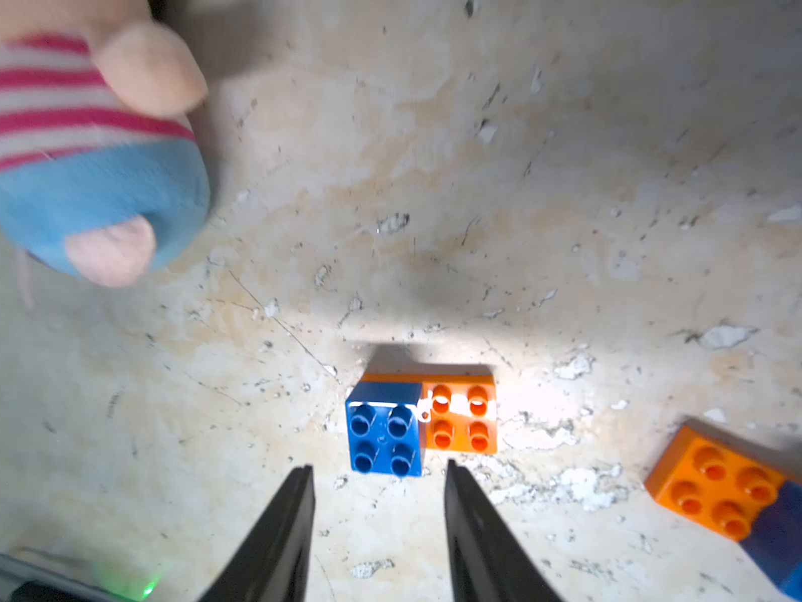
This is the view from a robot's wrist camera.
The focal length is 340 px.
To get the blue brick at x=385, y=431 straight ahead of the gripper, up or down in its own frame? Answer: Down
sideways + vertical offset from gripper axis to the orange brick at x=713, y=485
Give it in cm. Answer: 13.5cm right and 3.4cm down
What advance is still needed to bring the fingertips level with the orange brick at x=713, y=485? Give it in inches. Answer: About 1.0in
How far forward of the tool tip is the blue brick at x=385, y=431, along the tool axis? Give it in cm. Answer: About 3.8cm
